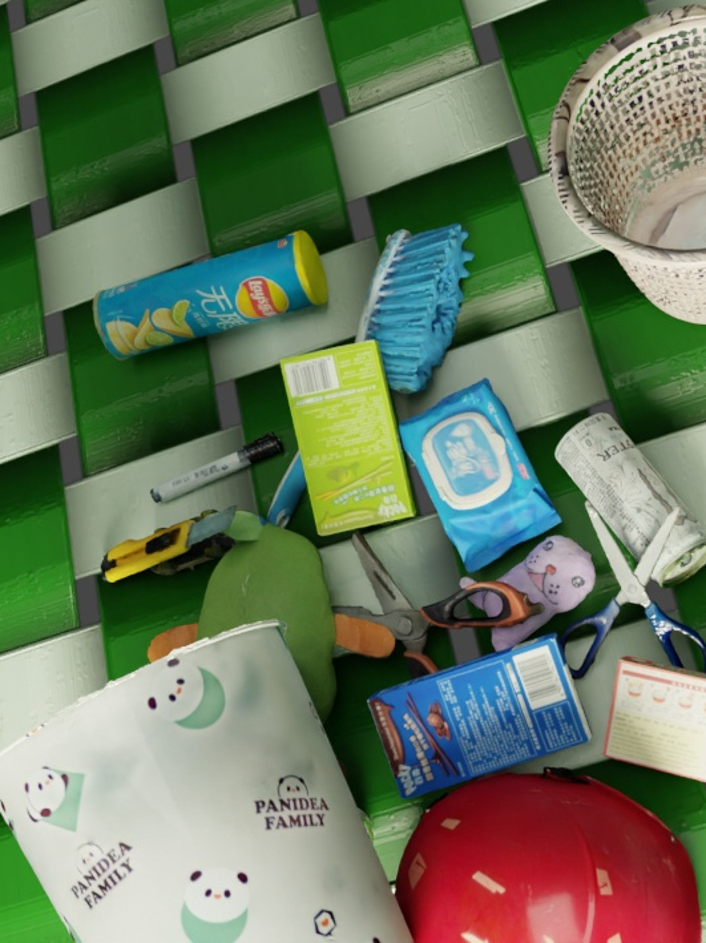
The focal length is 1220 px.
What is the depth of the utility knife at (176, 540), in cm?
104.7
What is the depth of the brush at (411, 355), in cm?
109.4
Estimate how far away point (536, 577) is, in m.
0.97
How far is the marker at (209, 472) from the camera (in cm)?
112.1
